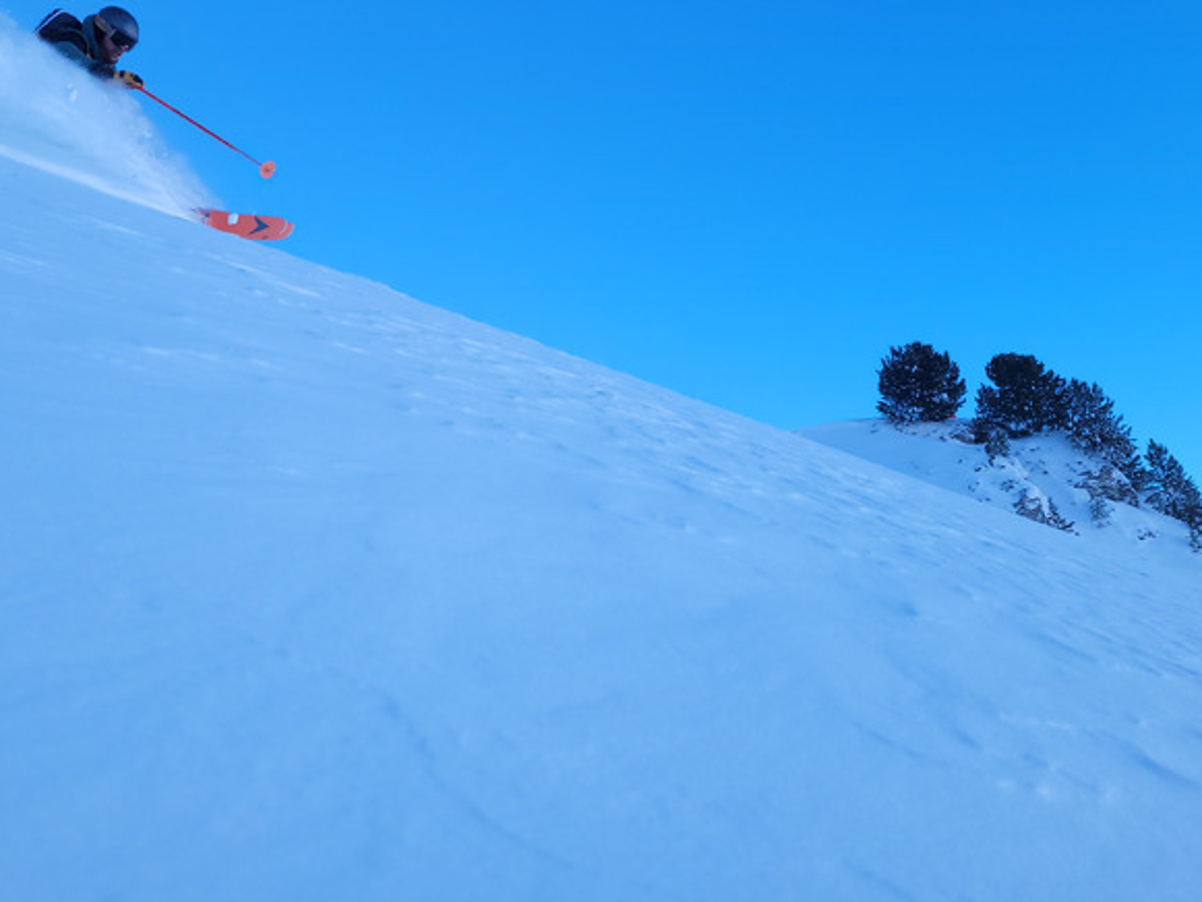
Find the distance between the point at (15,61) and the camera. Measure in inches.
195.5 in.

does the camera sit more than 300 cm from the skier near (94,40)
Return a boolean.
True

